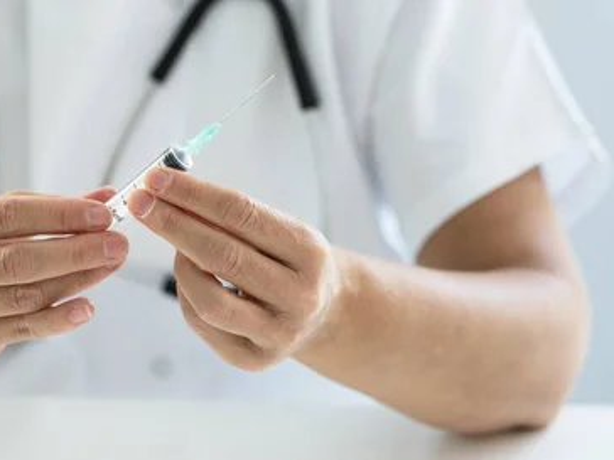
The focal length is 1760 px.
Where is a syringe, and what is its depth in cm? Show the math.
Location: (174, 159)
Edges: (112, 211), (275, 74)
Span in pixels = √((275 - 112)² + (211 - 74)²) = 213 px
Real span ≈ 11.5 cm
Depth = focal length × real span / span in pixels = 1760 × 11.5 / 213 = 95.0 cm
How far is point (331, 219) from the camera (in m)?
1.287
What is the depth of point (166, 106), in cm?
124.4
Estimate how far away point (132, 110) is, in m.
1.253
